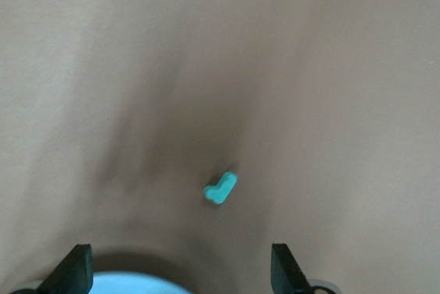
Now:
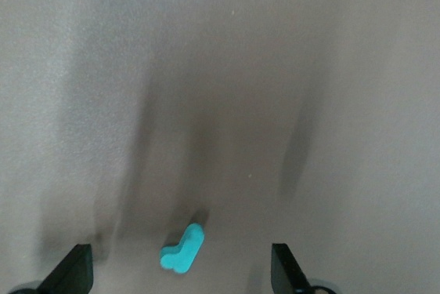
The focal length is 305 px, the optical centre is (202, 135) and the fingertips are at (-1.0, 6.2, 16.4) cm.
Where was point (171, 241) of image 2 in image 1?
[212, 181]
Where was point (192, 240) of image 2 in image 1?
[228, 181]
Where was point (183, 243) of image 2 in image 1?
[222, 183]
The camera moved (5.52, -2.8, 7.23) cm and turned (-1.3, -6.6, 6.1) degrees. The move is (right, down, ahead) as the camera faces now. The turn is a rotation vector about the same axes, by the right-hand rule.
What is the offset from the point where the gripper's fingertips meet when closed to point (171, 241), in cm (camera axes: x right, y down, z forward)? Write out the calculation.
In image 1: (212, 181)
Lens distortion: small
With the camera's turn undone = (212, 181) rotated by (1.3, 6.6, -6.1) degrees = (252, 171)
Shift in x = 252 - 171 = 81 px
Pixels from centre = 252 - 202 = 50 px
Depth = (focal length * move right - pixels from centre * move ahead) / shift = (305 * 5.52 - 50 * 7.23) / 81 = (1683.6 - 361.5) / 81 = 1322.1 / 81 = 16.3 cm
Right of the camera = (x - centre x) * depth / focal length = (171 - 202) * 16.3 / 305 = -1.7 cm
Down from the camera = (y - centre y) * depth / focal length = (241 - 135) * 16.3 / 305 = 5.7 cm
From the fingertips = (right, down, depth) - fingertips = (-1.7, 5.7, 16.3) - (-1.0, 6.2, 16.4) = (-0.7, -0.5, -0.1) cm
If I closed now, would that point be between the fingertips? yes
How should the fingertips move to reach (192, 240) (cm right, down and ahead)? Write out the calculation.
In image 1: (228, 181)
Lens distortion: small
With the camera's turn undone = (228, 181) rotated by (1.3, 6.6, -6.1) degrees = (268, 170)
Shift in x = 268 - 192 = 76 px
Pixels from centre = 268 - 202 = 66 px
Depth = (focal length * move right - pixels from centre * move ahead) / shift = (305 * 5.52 - 66 * 7.23) / 76 = (1683.6 - 477.18) / 76 = 1206.42 / 76 = 15.9 cm
Right of the camera = (x - centre x) * depth / focal length = (192 - 202) * 15.9 / 305 = -0.5 cm
Down from the camera = (y - centre y) * depth / focal length = (240 - 135) * 15.9 / 305 = 5.5 cm
From the fingertips = (right, down, depth) - fingertips = (-0.5, 5.5, 15.9) - (-1.0, 6.2, 16.4) = (0.5, -0.7, -0.5) cm
If I closed now, would that point be between the fingertips? yes
